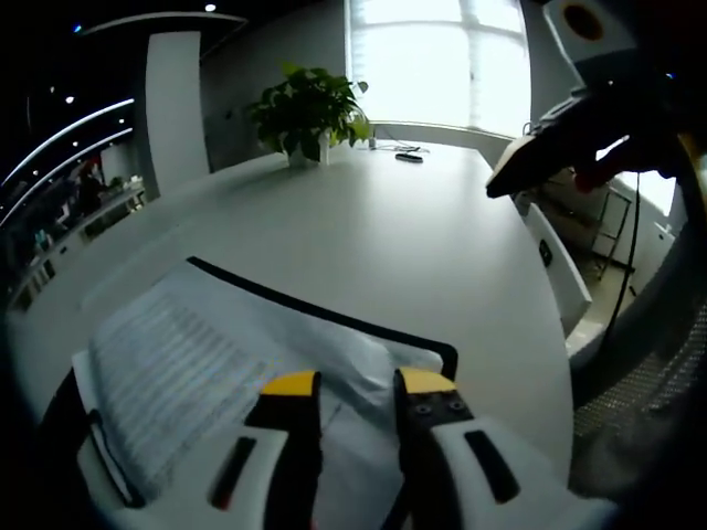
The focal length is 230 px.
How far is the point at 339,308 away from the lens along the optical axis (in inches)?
7.00

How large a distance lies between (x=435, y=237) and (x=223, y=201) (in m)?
0.447

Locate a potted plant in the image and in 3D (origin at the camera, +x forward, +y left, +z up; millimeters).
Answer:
[310,110], at (512, 123, 409)

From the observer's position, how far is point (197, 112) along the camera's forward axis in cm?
177.6

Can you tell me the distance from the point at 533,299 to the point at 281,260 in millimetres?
256

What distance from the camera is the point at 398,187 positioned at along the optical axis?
448 millimetres

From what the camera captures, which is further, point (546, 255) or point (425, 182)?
point (425, 182)

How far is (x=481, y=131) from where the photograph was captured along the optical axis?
5.360 ft

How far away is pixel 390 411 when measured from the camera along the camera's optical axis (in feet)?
0.325

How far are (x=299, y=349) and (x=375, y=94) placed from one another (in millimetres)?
2418

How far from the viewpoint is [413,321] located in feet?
0.534

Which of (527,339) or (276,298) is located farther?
(276,298)

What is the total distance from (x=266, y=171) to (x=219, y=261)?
55.8cm

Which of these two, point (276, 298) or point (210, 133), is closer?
point (276, 298)

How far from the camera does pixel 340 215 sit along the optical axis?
0.329 m

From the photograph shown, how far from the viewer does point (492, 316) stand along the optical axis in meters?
0.160

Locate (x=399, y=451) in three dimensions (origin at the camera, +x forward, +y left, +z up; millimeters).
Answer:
(81, -20, -87)

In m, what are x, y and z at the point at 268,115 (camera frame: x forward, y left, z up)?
(0.567, 0.270, 0.457)
